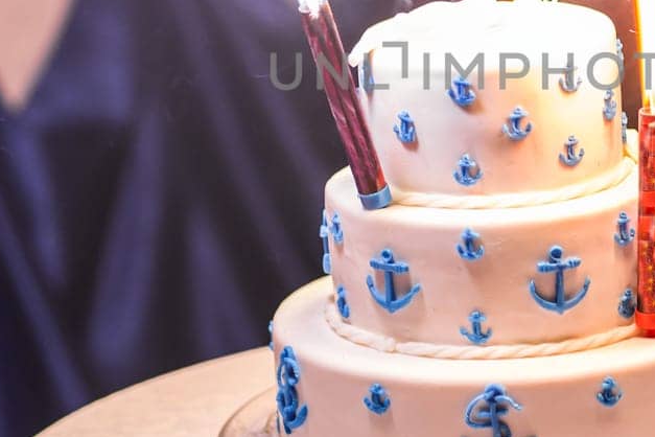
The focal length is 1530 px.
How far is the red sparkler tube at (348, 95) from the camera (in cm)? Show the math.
Edges: (315, 13), (378, 209)
True size ≈ 28.9 cm
Size in pixels = √((378 - 315)² + (209 - 13)²) = 206 px
Distance from the camera = focal length × true size / size in pixels = 1530 × 28.9 / 206 = 214.6 cm
